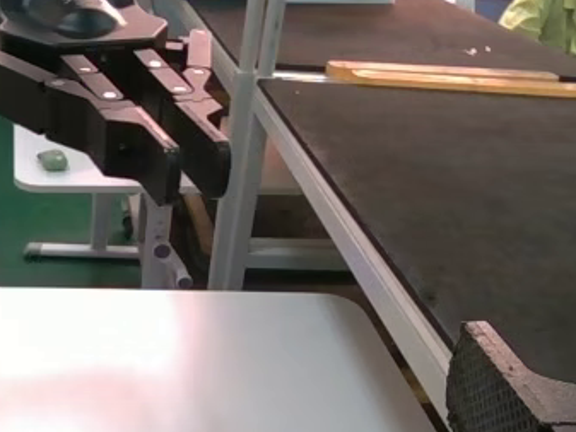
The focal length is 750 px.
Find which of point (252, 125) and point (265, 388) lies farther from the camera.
point (252, 125)

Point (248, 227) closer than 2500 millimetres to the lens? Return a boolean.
true

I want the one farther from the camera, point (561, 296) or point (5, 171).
point (5, 171)

